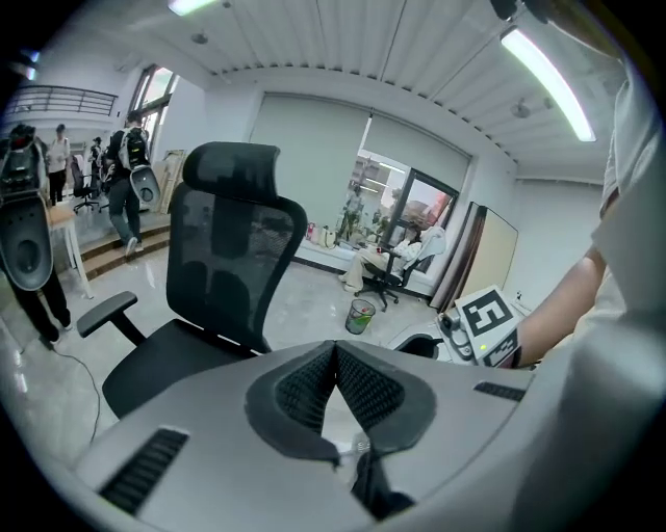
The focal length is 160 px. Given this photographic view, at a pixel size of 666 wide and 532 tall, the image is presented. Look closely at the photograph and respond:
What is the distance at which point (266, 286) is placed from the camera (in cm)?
46.1

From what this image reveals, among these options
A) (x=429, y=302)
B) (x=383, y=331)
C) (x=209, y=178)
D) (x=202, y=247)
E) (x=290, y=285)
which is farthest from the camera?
(x=429, y=302)

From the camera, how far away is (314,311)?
159.2 cm

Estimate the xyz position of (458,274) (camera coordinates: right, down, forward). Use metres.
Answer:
(1.963, 0.144, 2.099)

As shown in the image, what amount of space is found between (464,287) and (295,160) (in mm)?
3178

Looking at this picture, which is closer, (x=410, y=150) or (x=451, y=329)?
(x=451, y=329)

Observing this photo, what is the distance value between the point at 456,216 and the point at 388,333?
7.180 ft

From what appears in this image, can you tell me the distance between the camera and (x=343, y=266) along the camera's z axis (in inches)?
97.40

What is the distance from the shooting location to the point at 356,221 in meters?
2.495

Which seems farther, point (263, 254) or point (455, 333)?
point (263, 254)

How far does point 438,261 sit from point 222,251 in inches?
117.05

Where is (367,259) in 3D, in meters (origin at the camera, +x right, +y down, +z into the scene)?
(0.431, -0.082, 1.957)

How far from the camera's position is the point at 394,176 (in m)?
2.170

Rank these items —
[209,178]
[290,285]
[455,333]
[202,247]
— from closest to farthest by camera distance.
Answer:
[455,333], [209,178], [202,247], [290,285]

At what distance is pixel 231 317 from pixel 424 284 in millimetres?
2811

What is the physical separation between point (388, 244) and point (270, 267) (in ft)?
7.926

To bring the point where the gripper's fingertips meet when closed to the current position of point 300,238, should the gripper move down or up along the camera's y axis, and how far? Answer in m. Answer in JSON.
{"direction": "up", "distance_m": 0.132}

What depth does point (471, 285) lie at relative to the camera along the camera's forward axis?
6.229ft

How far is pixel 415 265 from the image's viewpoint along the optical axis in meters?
1.868

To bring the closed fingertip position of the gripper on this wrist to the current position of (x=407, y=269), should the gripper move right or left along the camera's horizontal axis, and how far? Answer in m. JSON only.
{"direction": "right", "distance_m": 0.944}

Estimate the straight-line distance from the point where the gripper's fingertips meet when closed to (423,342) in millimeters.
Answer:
173

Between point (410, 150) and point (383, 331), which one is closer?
point (383, 331)

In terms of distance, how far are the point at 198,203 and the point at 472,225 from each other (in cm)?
306.3

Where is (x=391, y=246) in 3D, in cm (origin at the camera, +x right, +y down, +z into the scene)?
(98.4, -32.3, 256.4)

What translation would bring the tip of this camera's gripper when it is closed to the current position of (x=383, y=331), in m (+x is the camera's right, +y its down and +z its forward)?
(0.532, 0.669, 1.482)

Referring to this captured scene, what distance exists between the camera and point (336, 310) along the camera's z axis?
67.49 inches

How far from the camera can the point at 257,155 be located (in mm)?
354
